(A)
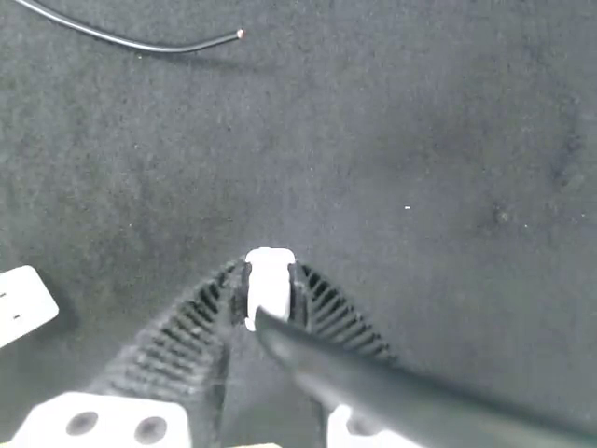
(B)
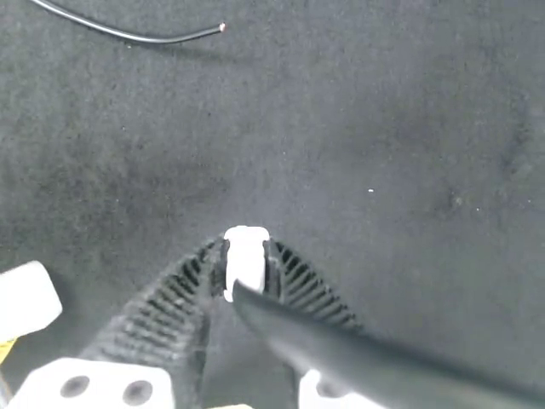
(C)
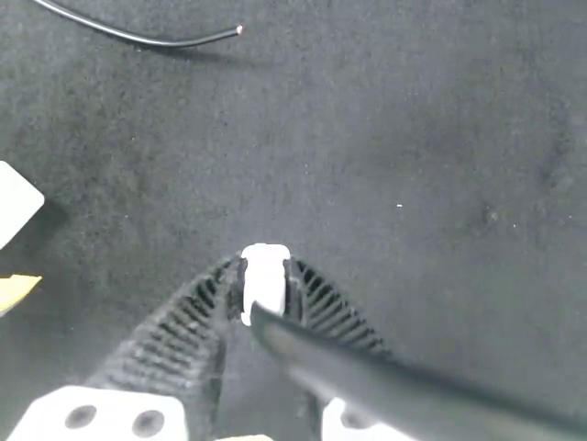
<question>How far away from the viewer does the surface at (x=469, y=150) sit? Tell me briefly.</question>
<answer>8.6 inches from the camera.</answer>
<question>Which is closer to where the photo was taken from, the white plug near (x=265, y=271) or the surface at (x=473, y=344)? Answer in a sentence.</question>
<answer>The white plug near (x=265, y=271) is nearer the lens.</answer>
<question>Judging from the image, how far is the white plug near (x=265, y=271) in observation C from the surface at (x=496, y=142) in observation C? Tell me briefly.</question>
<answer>Around 6.4 inches, point to point.</answer>
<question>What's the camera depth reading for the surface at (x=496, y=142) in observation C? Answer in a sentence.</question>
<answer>I'd estimate 8.6 inches.</answer>
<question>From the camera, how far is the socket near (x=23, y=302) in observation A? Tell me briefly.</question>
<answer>About 8.1 inches.</answer>
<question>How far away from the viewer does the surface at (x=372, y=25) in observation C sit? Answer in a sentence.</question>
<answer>It's roughly 8.3 inches from the lens.</answer>
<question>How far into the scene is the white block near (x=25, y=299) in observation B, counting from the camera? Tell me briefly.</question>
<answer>Estimated at 8.0 inches.</answer>
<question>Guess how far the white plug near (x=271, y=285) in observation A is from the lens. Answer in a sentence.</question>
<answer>It's 4.6 inches away.</answer>
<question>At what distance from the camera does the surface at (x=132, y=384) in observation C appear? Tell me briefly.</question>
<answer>Somewhere near 3.2 inches.</answer>
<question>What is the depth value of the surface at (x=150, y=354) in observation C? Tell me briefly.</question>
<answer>3.5 inches, roughly.</answer>
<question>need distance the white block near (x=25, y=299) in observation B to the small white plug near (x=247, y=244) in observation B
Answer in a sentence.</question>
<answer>I'd say 5.9 inches.</answer>
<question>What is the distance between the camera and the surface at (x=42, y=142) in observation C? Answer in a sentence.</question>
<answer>It's about 8.1 inches away.</answer>
